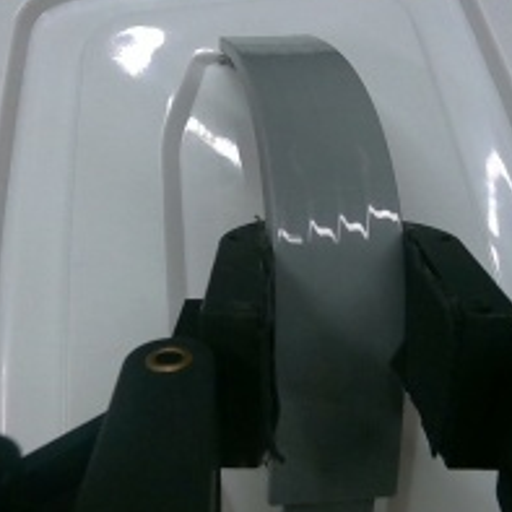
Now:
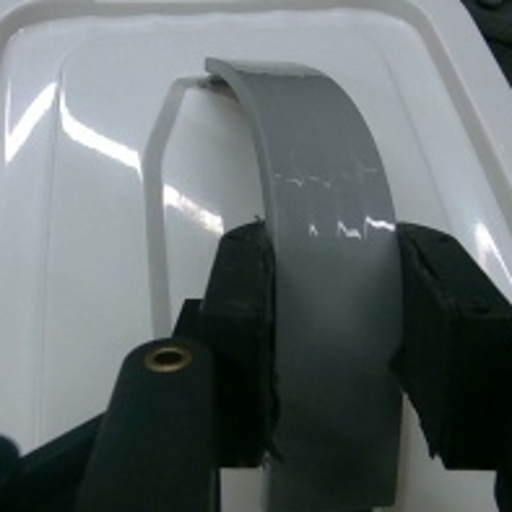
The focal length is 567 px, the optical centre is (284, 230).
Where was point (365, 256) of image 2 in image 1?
moved
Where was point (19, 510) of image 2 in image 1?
on the gripper
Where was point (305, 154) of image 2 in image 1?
moved
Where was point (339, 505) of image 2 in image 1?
on the gripper
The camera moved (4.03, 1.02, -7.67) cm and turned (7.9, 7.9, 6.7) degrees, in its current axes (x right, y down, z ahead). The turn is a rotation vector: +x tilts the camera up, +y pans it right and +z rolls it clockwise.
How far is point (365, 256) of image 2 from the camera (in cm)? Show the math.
In image 1: it moved, so can't triangulate
Depth ≈ 8.7 cm
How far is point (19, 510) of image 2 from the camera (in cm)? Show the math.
In image 1: it moves with the camera, so can't triangulate
Depth ≈ 5.7 cm
